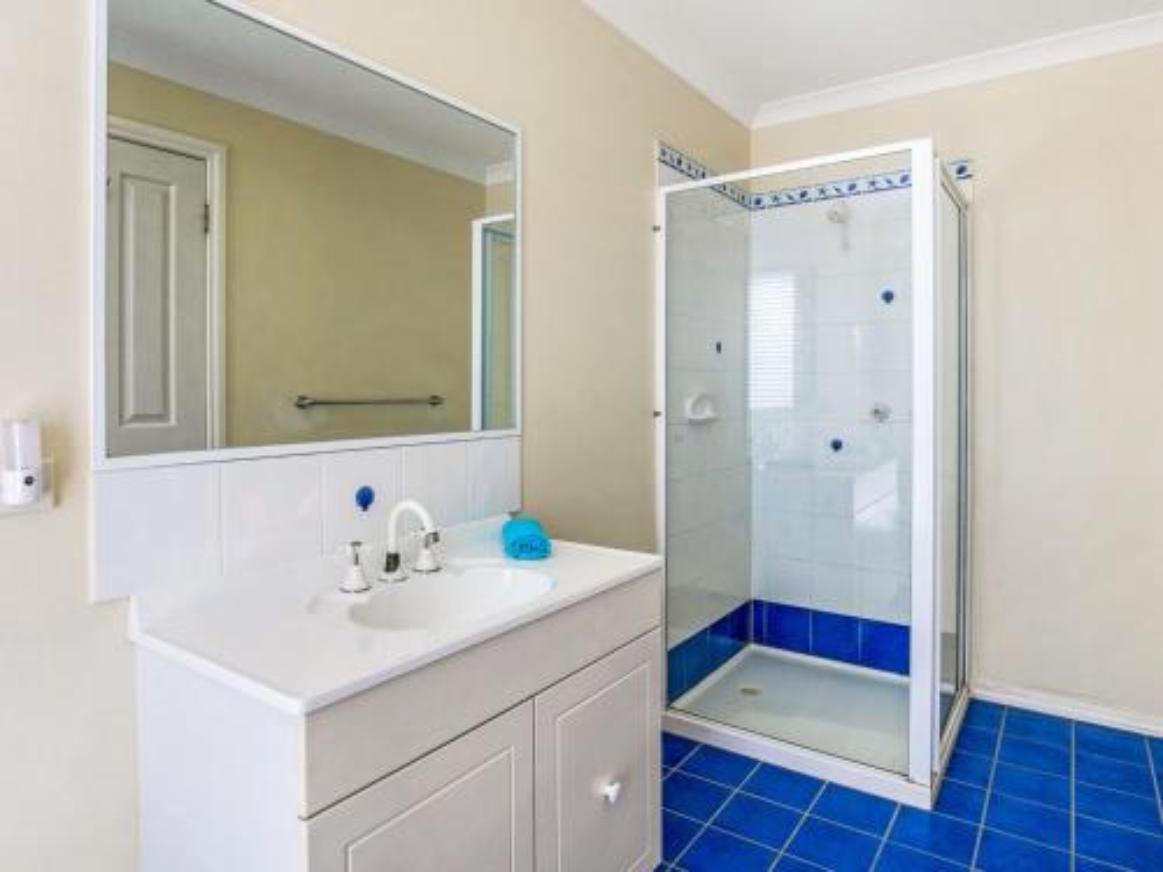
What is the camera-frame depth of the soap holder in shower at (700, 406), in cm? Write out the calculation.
Opposite edges: (683, 409), (716, 409)
True size across the view: about 12.0 cm
Apparent size = 716 - 683 = 33 px
Focal length: about 760 px
Depth = focal length * true size / apparent size = 760 * 12.0 / 33 = 276.4 cm
